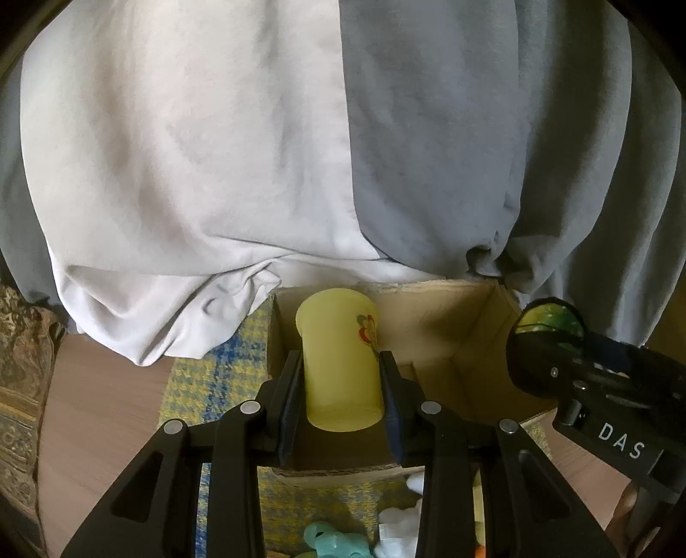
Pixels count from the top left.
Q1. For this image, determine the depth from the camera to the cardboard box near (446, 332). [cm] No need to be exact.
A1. 29

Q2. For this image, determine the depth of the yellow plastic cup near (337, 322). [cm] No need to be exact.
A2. 11

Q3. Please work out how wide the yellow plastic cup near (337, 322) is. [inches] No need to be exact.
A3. 1

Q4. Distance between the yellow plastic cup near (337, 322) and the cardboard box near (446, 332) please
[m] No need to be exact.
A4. 0.22

